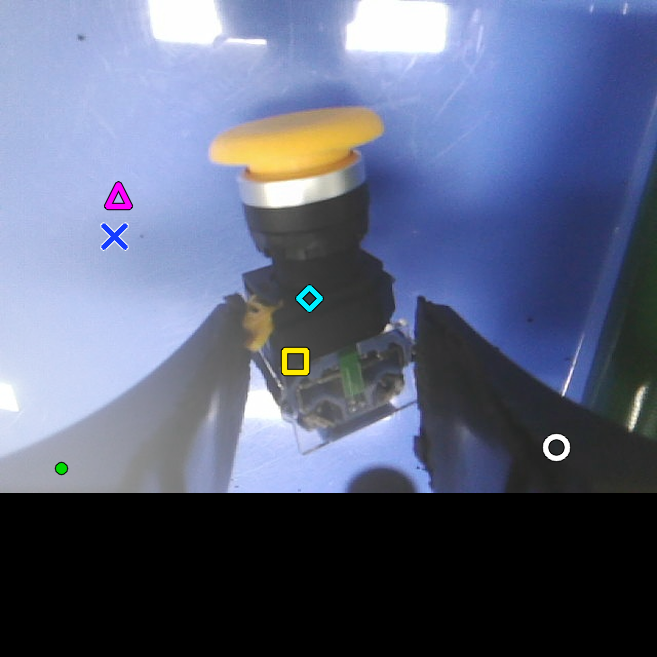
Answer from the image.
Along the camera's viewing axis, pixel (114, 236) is 15.3 centimeters out.
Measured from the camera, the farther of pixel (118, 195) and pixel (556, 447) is pixel (118, 195).
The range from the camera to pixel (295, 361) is 11.7 centimeters.
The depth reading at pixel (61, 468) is 6.2 centimeters.
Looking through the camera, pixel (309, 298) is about 11.7 centimeters away.
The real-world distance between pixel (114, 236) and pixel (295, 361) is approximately 7.3 centimeters.
